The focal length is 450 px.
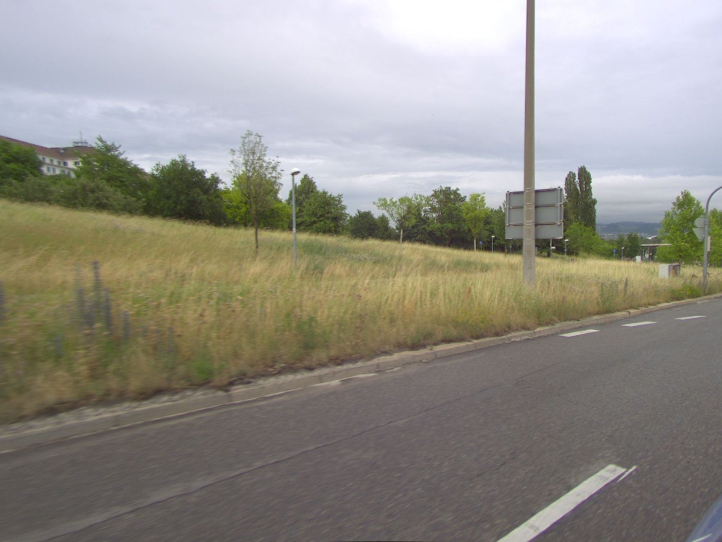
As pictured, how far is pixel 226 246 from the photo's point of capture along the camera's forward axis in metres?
22.3

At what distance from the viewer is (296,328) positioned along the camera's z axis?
6.64 meters

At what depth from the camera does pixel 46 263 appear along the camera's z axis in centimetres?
1369

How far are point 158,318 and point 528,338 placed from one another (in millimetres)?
6787

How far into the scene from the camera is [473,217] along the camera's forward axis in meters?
41.1

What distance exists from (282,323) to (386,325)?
171 centimetres

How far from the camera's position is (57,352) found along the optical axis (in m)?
5.26

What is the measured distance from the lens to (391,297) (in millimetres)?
9264

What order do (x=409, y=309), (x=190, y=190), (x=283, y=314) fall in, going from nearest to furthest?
(x=283, y=314) → (x=409, y=309) → (x=190, y=190)

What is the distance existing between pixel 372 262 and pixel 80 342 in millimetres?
18642

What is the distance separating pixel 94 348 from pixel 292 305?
148 inches

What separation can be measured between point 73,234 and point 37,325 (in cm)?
1450

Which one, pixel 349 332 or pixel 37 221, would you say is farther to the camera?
pixel 37 221

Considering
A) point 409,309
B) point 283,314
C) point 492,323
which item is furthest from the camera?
point 409,309

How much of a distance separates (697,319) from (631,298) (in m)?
2.45

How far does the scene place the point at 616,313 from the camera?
12476 millimetres

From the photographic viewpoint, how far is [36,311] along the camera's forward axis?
21.1 feet

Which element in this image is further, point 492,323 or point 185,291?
point 492,323

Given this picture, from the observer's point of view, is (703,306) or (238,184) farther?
(238,184)

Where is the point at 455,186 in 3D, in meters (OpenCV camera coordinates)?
(16.51, -14.05, 76.64)

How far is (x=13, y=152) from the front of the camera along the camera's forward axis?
57.1m

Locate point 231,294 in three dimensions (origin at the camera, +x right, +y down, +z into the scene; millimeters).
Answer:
(-2357, 414, 8289)

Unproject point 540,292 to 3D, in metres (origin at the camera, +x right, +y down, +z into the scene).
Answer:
(5.34, 0.62, 13.09)
